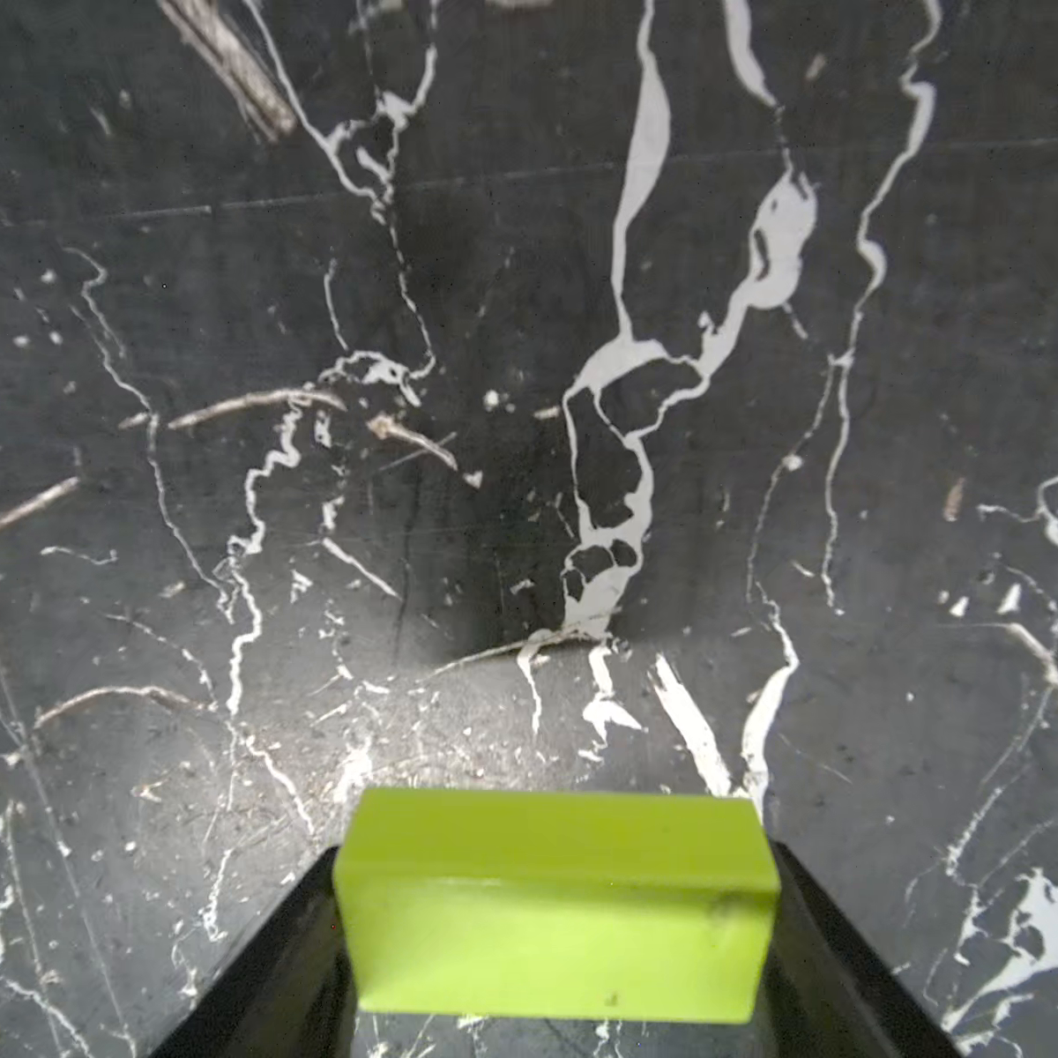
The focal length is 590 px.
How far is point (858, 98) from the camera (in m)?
0.10
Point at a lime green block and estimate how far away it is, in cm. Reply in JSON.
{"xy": [523, 905], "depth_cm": 8.1}
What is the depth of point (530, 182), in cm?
9.9
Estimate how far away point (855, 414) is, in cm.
11.7
